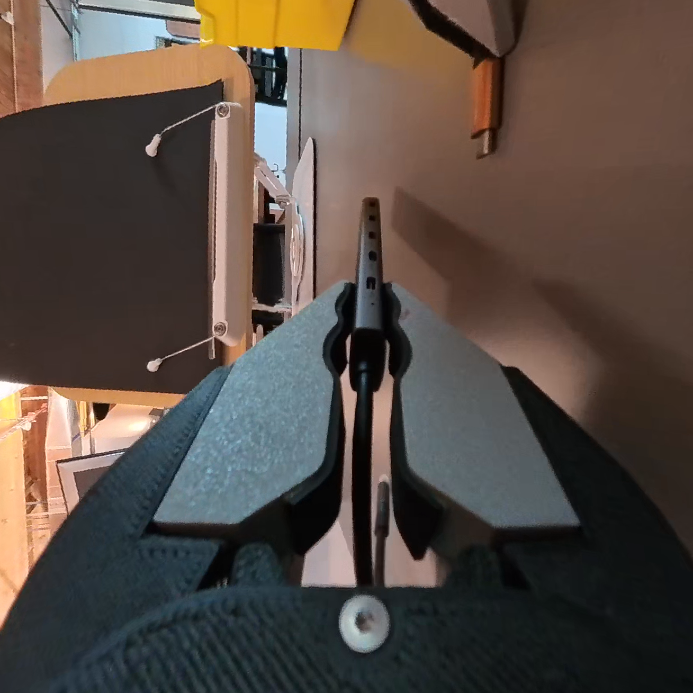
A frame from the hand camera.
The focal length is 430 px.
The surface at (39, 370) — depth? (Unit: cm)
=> 46.8 centimeters
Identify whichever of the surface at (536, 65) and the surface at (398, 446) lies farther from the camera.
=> the surface at (536, 65)
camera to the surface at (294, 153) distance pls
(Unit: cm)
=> 60.6 centimeters
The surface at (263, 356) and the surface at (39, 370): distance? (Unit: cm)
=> 47.5 centimeters
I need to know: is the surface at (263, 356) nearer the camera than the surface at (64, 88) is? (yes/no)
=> yes
